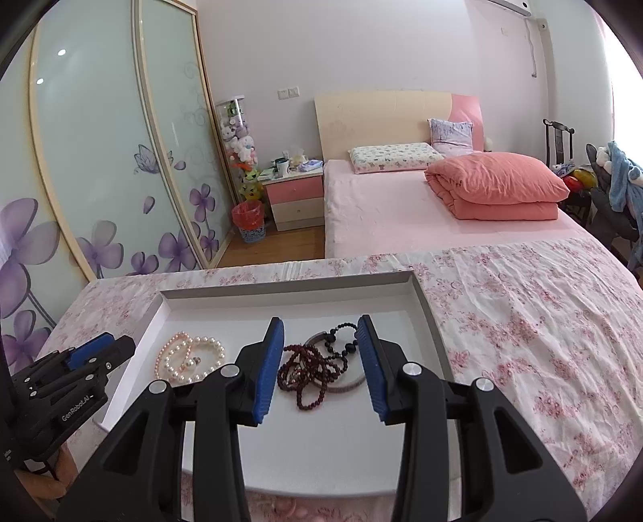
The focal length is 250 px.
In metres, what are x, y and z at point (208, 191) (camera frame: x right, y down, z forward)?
(-0.868, -0.536, 1.723)

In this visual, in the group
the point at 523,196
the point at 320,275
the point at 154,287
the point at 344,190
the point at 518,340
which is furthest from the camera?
the point at 344,190

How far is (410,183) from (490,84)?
1.586 m

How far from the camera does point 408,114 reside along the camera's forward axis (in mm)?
1686

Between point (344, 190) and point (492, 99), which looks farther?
point (492, 99)

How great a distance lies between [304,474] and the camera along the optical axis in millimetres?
131

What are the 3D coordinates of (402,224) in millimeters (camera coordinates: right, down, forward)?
(344, -152, 998)

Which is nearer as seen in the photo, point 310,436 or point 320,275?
point 310,436

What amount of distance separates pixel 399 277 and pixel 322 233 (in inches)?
64.90

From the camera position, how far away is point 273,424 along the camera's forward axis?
16.9cm

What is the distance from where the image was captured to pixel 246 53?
1453 mm

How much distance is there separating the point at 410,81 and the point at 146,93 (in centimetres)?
194.1

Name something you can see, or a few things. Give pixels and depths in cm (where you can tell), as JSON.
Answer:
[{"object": "red beads", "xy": [312, 372], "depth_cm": 19.5}, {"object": "metal bangle", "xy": [346, 384]}, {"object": "black bead string", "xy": [342, 341]}]

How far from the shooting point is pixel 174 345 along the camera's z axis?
0.804 feet

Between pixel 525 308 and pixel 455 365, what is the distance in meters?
0.124

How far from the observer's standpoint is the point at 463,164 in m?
0.946

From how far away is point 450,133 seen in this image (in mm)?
1613

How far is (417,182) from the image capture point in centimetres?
135.2
